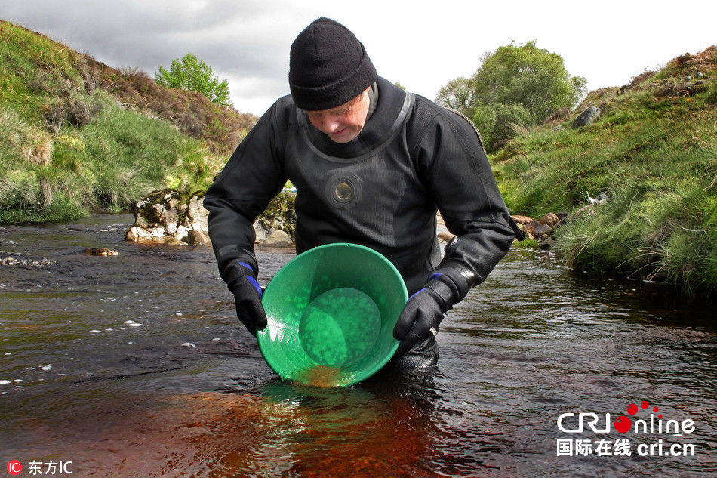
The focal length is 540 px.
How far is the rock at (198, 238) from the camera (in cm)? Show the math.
Opposite edges: (186, 237), (211, 243)
Real size ≈ 37.5 cm
Apparent size = √((211 - 186)² + (243 - 237)²) = 26 px
Depth = focal length × real size / apparent size = 540 × 37.5 / 26 = 778.8 cm
